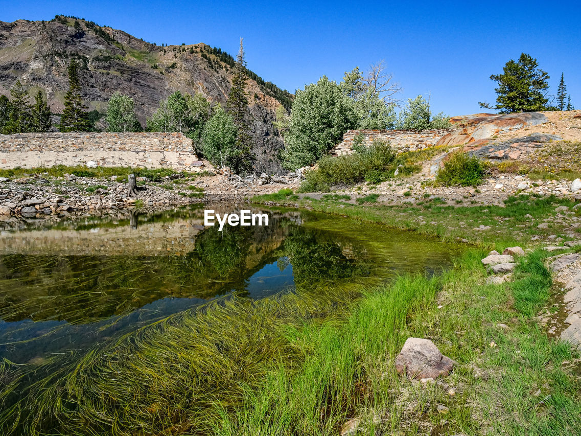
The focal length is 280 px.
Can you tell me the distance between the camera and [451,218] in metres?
12.4

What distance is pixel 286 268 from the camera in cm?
766

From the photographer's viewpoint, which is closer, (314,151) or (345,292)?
(345,292)

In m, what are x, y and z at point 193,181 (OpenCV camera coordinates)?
(-10.05, -3.83, 29.00)

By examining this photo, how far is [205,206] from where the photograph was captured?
70.7 ft

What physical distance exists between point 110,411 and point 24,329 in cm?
264

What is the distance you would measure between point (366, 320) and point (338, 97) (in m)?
29.9

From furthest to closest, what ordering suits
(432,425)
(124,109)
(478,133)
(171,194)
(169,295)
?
1. (124,109)
2. (171,194)
3. (478,133)
4. (169,295)
5. (432,425)

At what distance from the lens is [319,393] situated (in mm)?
2880

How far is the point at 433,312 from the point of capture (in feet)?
15.6

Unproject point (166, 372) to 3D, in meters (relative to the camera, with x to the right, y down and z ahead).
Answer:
(-1.49, 1.85, 3.34)

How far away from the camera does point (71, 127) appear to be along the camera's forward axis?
1902 inches

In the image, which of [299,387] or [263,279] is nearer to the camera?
[299,387]

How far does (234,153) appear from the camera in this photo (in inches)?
1418

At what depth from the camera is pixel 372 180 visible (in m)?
21.1

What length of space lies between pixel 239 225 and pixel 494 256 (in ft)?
34.3

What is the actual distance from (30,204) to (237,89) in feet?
129

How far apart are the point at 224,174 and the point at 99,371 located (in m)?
29.0

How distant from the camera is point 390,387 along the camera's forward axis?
3.05m

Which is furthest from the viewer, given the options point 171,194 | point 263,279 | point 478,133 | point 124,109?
point 124,109

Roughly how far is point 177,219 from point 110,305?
1082cm

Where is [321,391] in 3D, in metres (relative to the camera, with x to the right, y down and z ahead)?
(0.32, 1.78, 2.87)

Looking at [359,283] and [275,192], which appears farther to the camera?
[275,192]
